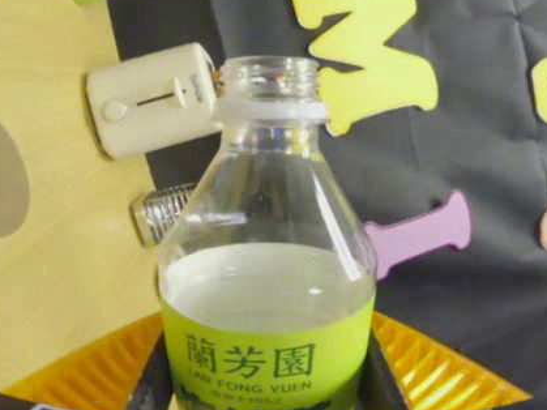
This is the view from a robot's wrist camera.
Quick one: the cream container at column 153, row 98 nearer the lens than the spot at column 364, row 105? Answer: yes
In this picture, how far from the camera is the spot at column 481, row 72 (centimeters)? Answer: about 85.4cm
Of the two, the spot at column 9, row 173 and the spot at column 481, row 62, which is closest to the camera? Answer: the spot at column 9, row 173
Can you tell me which is farther away, the spot at column 276, row 92 or the spot at column 518, row 320? Answer: the spot at column 518, row 320
